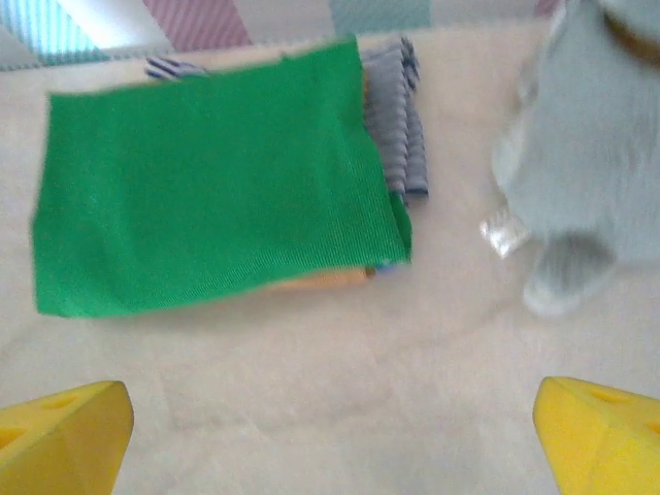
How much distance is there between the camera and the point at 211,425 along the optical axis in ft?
0.904

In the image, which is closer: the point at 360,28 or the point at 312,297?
the point at 312,297

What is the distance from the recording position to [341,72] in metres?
0.264

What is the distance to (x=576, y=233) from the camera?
234mm

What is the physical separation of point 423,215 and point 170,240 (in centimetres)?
17.5

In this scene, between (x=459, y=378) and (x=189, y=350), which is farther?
(x=189, y=350)

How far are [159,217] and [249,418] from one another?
146 millimetres

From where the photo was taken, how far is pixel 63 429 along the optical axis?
0.072 metres

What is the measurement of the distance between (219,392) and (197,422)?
0.024 m

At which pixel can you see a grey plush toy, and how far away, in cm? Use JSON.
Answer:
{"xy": [588, 156], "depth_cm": 20.5}

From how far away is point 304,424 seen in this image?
0.864ft

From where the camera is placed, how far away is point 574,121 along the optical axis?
0.661 ft

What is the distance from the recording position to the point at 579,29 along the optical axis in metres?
0.186

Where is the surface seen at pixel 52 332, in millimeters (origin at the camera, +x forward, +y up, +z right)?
(328, -68, -223)

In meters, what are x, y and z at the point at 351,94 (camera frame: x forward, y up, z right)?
(0.251, 0.096, 0.016)

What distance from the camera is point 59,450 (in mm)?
71

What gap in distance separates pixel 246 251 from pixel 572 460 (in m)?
0.192

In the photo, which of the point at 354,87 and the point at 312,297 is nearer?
the point at 354,87
